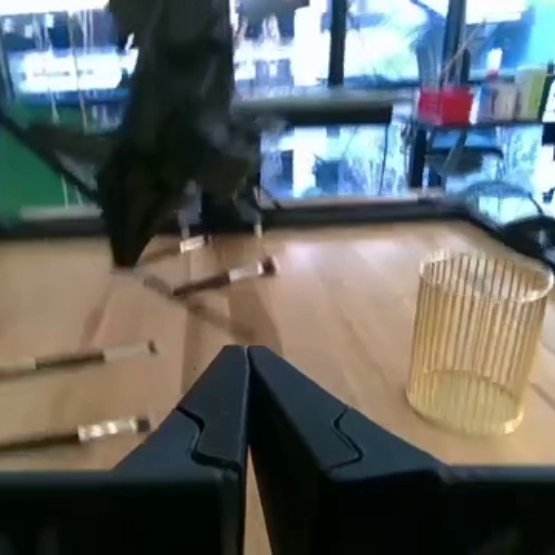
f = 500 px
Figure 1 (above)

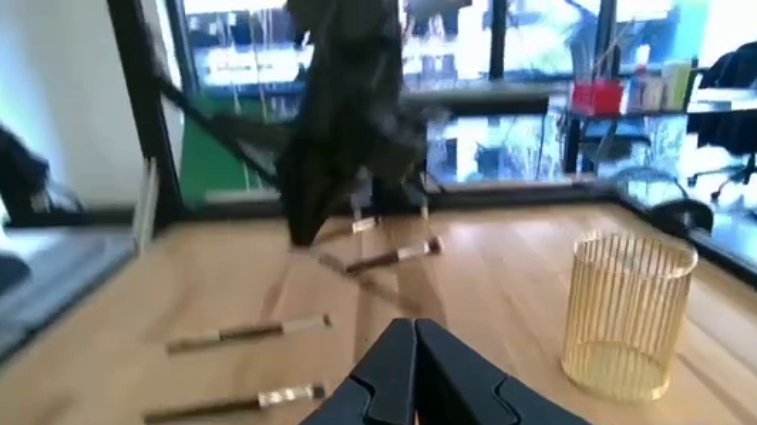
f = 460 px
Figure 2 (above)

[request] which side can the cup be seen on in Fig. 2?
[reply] right
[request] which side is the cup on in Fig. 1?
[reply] right
